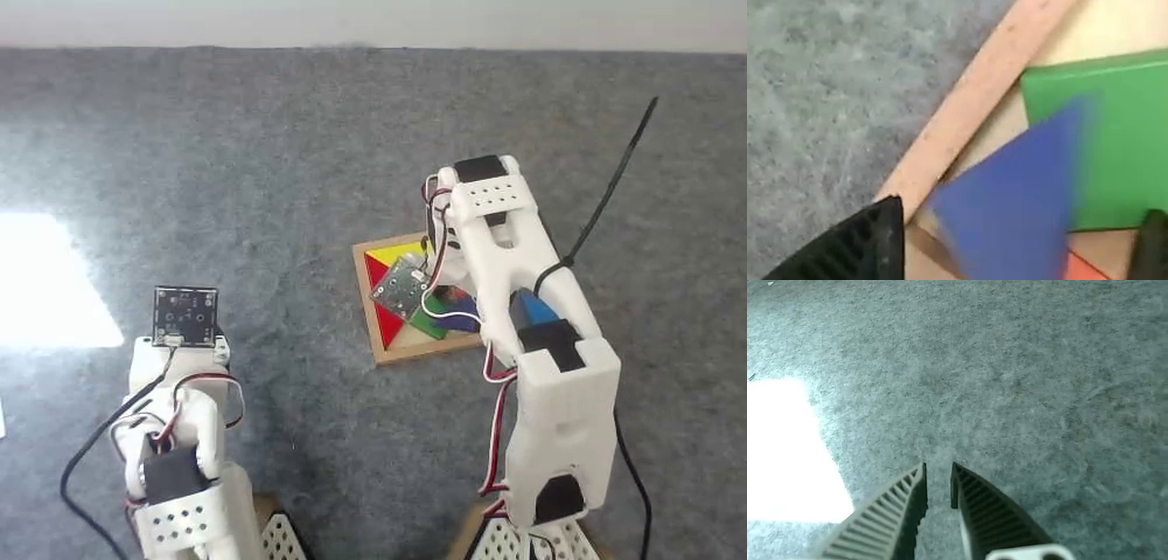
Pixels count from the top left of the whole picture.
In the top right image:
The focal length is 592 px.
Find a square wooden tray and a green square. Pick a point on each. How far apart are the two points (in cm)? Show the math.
Square wooden tray: pixel (1043, 7), depth: about 12.8 cm
Green square: pixel (1134, 137), depth: about 12.8 cm
Difference in the image plane: about 3.4 cm
Depth difference = 12.8 - 12.8 = 0.0 cm
Straight-line distance = sqrt(difference in the image plane^2 + depth difference^2) = sqrt(3.4^2 + 0.0^2) = 3.4 cm
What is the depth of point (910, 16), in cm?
14.4
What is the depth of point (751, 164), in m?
0.169
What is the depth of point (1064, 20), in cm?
13.1
